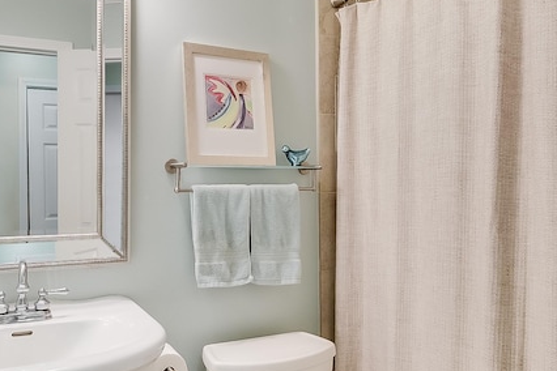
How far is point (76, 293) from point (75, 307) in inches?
2.7

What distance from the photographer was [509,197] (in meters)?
1.23

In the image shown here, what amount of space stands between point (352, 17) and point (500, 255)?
0.99 meters

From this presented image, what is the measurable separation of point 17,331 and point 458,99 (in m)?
1.33

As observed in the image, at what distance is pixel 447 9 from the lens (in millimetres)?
1357

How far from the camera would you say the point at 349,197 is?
1.70m

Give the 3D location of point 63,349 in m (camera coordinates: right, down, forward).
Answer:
(-0.56, 0.43, 1.08)

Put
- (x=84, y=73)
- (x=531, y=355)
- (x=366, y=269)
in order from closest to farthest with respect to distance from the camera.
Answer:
(x=531, y=355) → (x=84, y=73) → (x=366, y=269)

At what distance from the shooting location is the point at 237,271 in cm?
149

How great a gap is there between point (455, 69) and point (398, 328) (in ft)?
2.59

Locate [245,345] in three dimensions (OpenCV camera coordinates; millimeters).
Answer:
(-113, 535, 1452)

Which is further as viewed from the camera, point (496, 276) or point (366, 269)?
point (366, 269)

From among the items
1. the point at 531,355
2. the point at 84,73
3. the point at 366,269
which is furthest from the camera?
the point at 366,269

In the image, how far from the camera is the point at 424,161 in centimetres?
140

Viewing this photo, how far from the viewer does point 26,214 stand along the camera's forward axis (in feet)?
3.97

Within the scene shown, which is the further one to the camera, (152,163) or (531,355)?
(152,163)

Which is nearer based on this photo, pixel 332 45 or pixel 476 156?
pixel 476 156

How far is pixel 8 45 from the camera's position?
120 cm

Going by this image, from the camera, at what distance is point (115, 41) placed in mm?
1350

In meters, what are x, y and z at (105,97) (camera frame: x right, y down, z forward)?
(-0.54, -0.27, 1.33)

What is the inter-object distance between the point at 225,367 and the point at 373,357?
0.56 metres

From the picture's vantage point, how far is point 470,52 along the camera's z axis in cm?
131

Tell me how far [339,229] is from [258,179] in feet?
1.20
